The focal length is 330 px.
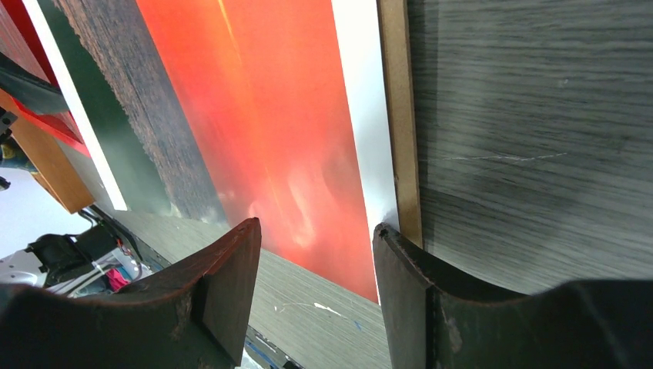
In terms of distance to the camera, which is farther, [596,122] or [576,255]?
[576,255]

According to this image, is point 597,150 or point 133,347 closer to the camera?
point 133,347

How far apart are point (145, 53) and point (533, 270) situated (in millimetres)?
229

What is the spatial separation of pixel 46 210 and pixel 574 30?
3.603 feet

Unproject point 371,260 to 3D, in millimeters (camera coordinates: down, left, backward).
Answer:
(36, -25, -168)

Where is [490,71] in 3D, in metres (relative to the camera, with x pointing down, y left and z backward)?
(-0.033, -0.047, -0.092)

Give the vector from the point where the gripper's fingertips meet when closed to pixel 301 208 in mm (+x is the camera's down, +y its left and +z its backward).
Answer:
(-7, 8, -33)

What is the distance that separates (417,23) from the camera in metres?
0.10

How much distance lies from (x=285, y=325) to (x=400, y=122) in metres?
0.27

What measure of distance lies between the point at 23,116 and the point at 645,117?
74.6 centimetres

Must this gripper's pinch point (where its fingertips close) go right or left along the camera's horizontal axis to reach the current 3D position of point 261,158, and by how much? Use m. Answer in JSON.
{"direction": "left", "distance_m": 0.030}

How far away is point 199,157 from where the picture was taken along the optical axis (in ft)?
0.76

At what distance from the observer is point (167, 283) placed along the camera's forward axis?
0.260 feet

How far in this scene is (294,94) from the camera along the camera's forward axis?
0.14 meters

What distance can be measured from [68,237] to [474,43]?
77.4 cm

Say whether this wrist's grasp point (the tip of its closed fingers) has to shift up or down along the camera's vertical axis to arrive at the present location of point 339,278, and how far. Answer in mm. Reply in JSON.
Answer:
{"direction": "down", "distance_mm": 37}

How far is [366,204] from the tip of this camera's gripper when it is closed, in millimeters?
26

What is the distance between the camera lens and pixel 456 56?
9.6cm

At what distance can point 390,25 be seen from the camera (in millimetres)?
100

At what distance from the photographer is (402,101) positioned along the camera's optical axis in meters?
0.11

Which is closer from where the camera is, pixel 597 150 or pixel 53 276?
pixel 597 150

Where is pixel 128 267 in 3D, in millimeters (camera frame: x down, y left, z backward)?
(185, 457, -777)

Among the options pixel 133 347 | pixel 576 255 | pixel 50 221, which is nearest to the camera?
pixel 133 347

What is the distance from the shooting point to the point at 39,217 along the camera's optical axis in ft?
2.77

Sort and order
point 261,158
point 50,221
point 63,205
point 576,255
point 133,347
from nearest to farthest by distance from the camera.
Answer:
point 133,347 → point 576,255 → point 261,158 → point 63,205 → point 50,221

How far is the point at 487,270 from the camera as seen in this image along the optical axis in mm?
130

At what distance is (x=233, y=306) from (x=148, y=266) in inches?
25.58
